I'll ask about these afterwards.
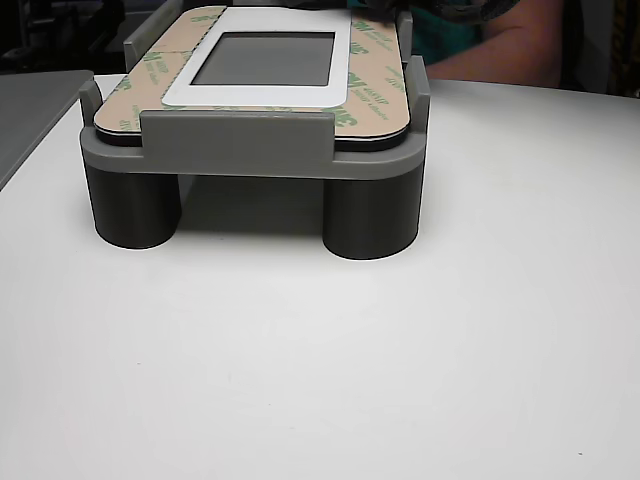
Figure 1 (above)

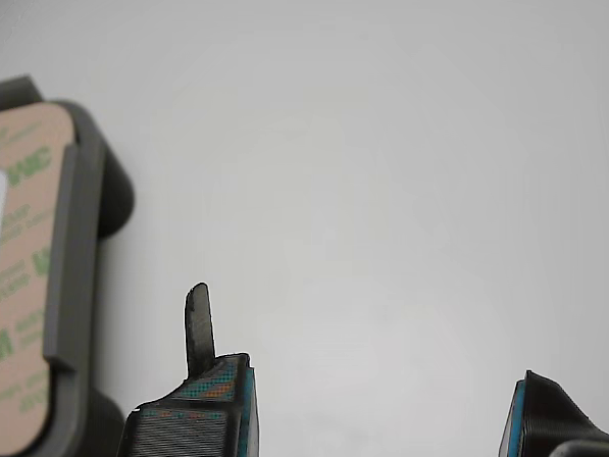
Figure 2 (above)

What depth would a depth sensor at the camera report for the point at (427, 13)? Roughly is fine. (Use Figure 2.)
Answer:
approx. 0.36 m
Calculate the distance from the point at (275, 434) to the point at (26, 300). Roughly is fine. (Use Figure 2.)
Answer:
approx. 0.11 m
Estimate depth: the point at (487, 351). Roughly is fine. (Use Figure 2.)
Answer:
approx. 0.28 m
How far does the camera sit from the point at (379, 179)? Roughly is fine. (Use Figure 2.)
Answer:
approx. 0.32 m
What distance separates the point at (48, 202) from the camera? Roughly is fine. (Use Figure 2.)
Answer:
approx. 0.27 m
